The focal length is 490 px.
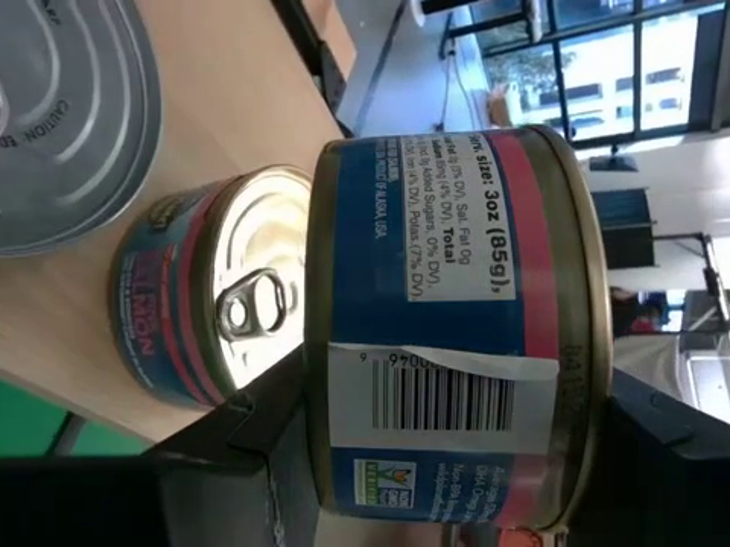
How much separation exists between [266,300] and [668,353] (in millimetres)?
4120

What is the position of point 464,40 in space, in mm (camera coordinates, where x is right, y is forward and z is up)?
(811, 3955, 1897)

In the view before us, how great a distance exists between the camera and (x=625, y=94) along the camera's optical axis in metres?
3.913

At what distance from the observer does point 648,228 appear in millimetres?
4015

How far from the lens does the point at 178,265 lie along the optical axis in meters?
0.140

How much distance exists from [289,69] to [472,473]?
22.6cm

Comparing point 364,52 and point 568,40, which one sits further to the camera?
point 568,40

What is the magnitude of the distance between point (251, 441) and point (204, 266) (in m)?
0.084

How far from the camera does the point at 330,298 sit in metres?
0.078

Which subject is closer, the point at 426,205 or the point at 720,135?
the point at 426,205

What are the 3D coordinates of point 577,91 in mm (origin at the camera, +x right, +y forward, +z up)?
(1788, 4047, 1532)

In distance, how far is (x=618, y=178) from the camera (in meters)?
3.901

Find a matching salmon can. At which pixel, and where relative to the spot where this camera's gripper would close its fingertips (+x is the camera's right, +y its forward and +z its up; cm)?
(221,312), offset (-5.7, 3.2, 0.7)

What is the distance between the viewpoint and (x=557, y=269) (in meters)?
0.078

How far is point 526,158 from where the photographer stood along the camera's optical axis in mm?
89

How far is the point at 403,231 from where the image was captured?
0.081m

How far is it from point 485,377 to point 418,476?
21mm

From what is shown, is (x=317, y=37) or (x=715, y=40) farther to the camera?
(x=715, y=40)
